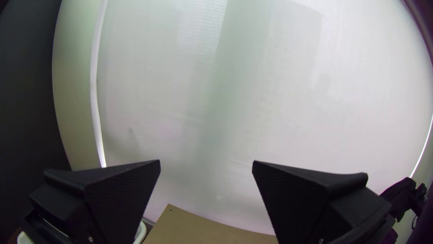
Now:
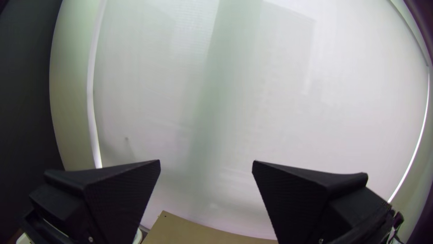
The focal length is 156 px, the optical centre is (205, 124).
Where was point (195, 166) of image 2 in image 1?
[202, 159]
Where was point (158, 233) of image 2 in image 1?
[162, 229]
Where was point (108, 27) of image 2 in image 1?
[112, 15]
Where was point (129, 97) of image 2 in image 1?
[133, 86]
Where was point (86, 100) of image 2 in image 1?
[89, 90]
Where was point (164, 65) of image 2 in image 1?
[171, 52]
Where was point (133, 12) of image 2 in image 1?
out of view
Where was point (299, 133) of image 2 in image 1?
[310, 127]
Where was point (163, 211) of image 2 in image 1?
[169, 205]
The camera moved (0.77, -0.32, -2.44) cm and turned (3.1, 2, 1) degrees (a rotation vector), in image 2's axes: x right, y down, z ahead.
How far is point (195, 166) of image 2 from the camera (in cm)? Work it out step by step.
Match in image 1: (202, 159)
Lens distortion: small
With the camera's turn undone = (202, 159) rotated by (-3.1, -2, -1) degrees = (197, 168)
Disparity in x = 197 - 195 = 2 px, too small to triangulate
Depth ~ 51.4 cm
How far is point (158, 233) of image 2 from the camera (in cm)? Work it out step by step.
Match in image 1: (162, 229)
Lens distortion: too large to triangulate
Depth ~ 46.5 cm
